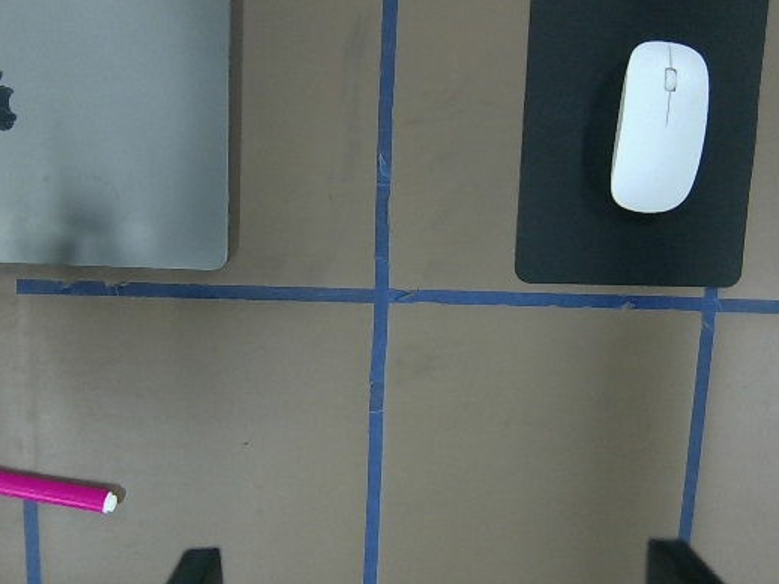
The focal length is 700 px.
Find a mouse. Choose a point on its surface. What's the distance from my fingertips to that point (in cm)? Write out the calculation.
Where the fingertips would meet: pixel (429, 559), depth: about 16.0 cm
Mouse: pixel (664, 108), depth: about 44.9 cm
Ahead = object depth - fingertip depth = 44.9 - 16.0 = 28.9 cm
Right of the fingertips: about 17.2 cm
Down from the fingertips: about -18.6 cm
Distance = sqrt(ahead^2 + right^2 + down^2) = sqrt(28.9^2 + 17.2^2 + (-18.6)^2) = 38.4 cm
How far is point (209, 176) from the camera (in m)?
0.462
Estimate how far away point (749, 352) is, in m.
0.503
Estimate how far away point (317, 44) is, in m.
0.457
